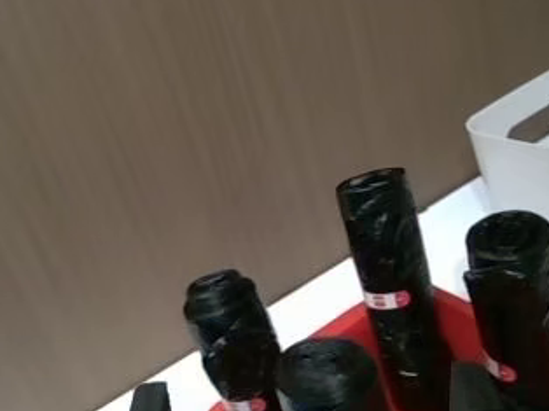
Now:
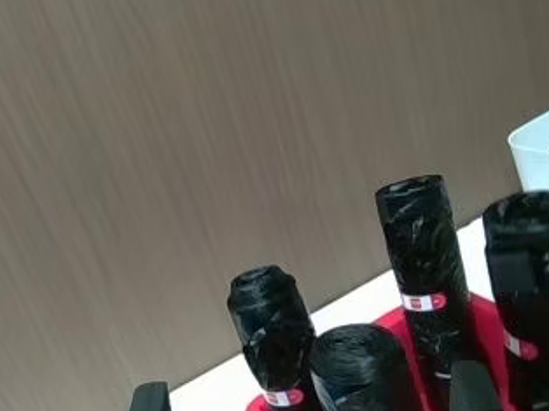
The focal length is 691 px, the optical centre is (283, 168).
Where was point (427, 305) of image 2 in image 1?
[391, 303]
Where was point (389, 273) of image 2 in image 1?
[347, 263]
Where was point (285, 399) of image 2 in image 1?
[247, 409]
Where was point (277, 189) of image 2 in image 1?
[231, 181]
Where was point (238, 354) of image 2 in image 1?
[194, 352]
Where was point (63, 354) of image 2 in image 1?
[8, 361]
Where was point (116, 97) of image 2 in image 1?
[58, 88]
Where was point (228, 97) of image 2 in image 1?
[178, 86]
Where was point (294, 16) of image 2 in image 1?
[247, 0]
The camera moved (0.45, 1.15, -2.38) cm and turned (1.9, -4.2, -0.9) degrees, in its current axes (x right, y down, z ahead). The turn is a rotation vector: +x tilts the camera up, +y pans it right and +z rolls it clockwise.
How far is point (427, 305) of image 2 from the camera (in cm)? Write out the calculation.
Match in image 1: (391, 303)
Lens distortion: small
Without the rotation = (391, 303) rotated by (-1.9, 4.2, 0.9) degrees = (442, 331)
Parallax in y = 331 - 305 = 26 px
Pixels from centre = 331 - 168 = 163 px
Depth = (focal length * move down - pixels from centre * move ahead) / parallax = (691 * 1.15 - 163 * (-2.38)) / 26 = (794.65 - (-387.94)) / 26 = 1182.59 / 26 = 45.5 cm
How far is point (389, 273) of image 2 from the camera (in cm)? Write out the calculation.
Match in image 1: (347, 263)
Lens distortion: small
Without the rotation = (347, 263) rotated by (-1.9, 4.2, 0.9) degrees = (397, 289)
Parallax in y = 289 - 273 = 16 px
Pixels from centre = 289 - 168 = 121 px
Depth = (focal length * move down - pixels from centre * move ahead) / parallax = (691 * 1.15 - 121 * (-2.38)) / 16 = (794.65 - (-287.98)) / 16 = 1082.63 / 16 = 67.7 cm
